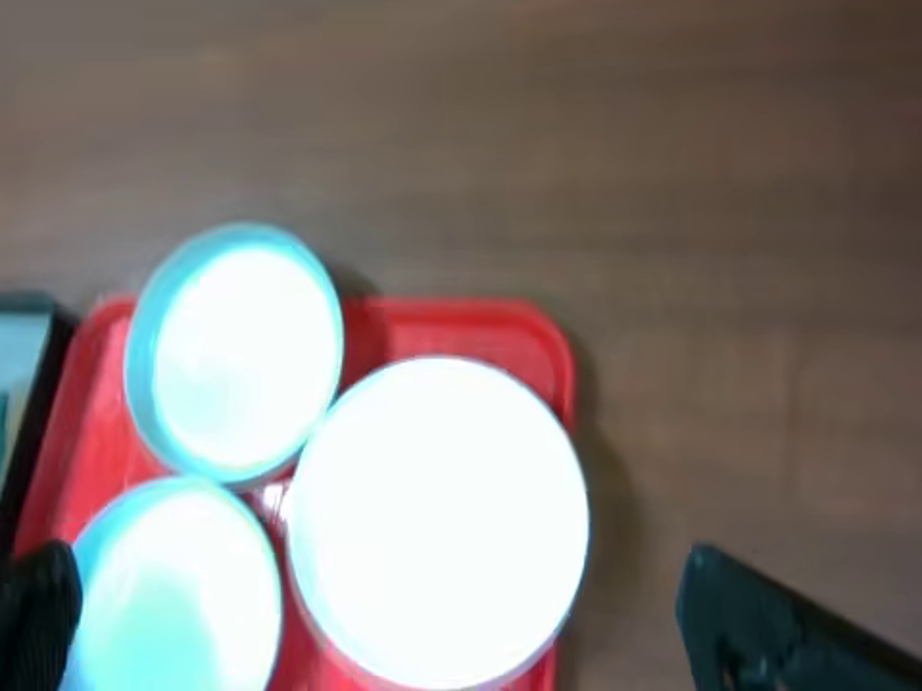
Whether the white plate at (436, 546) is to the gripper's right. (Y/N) Y
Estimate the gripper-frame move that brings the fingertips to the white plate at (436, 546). right: 1.3 inches / down: 7.7 inches / forward: 8.6 inches
